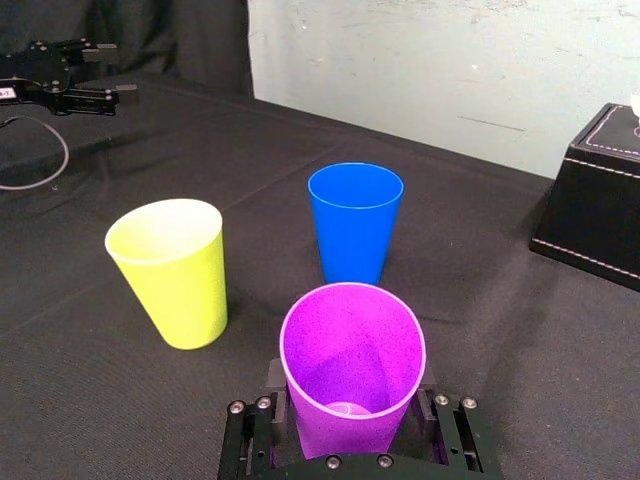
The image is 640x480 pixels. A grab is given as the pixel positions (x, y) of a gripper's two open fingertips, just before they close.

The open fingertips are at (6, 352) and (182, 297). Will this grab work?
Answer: No

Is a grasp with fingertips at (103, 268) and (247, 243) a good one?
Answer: Yes

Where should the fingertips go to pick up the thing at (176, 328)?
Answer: [[102, 290], [244, 248]]

